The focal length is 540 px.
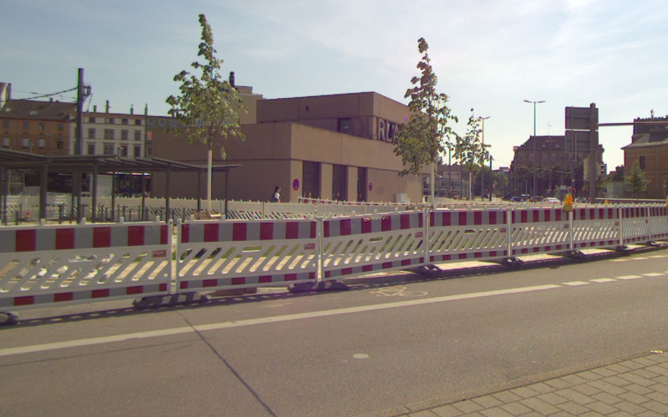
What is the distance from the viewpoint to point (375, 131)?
112 feet

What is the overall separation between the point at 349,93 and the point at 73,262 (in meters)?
25.2

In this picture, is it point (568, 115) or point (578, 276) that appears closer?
point (578, 276)

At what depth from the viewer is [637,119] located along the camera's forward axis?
2783 cm

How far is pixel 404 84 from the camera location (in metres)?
16.0

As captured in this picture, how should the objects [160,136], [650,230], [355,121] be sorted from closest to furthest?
[650,230] < [160,136] < [355,121]

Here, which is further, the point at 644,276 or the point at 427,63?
the point at 427,63

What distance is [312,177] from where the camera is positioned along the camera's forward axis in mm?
28117

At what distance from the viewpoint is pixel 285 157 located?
2565cm

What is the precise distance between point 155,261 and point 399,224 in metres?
4.94

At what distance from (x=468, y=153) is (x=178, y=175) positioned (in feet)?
50.5

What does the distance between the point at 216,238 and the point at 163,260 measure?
12.5 feet

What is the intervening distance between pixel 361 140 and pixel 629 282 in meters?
25.0

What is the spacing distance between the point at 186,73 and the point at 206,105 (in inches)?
36.0

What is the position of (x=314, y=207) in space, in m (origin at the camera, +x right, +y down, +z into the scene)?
(-0.77, -0.07, 22.57)

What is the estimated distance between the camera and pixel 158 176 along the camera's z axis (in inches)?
1164

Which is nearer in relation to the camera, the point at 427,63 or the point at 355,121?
the point at 427,63

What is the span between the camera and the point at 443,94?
611 inches

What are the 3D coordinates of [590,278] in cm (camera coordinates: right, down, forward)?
(418, 110, 854)

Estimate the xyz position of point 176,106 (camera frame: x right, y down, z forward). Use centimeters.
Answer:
(-392, -249, 1362)

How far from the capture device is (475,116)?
28.4 meters

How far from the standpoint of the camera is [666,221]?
1623 cm

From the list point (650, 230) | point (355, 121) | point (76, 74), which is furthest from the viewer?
point (355, 121)
